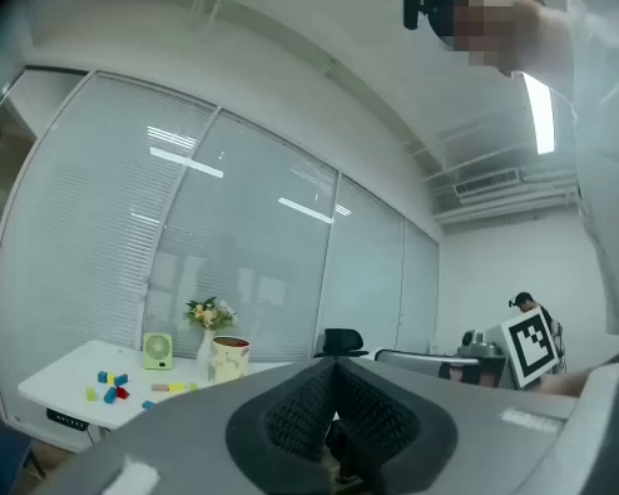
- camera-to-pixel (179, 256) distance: 94 centimeters
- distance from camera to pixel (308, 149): 149 centimeters
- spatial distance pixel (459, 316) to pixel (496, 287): 71 centimeters
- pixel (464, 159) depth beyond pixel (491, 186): 30 centimeters
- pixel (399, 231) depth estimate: 205 centimeters
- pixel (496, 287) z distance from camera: 187 centimeters
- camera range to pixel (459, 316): 212 centimeters
